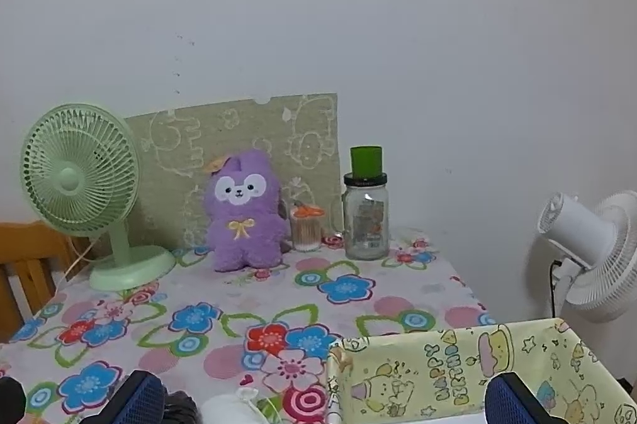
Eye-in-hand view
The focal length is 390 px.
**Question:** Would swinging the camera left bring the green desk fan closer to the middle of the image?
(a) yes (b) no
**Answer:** (a) yes

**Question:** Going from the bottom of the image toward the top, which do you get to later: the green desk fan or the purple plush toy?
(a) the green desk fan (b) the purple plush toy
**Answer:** (a) the green desk fan

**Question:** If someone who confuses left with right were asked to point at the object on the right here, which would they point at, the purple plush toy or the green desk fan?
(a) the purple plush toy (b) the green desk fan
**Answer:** (b) the green desk fan

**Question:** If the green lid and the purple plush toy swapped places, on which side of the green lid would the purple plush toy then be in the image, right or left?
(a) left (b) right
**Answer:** (b) right

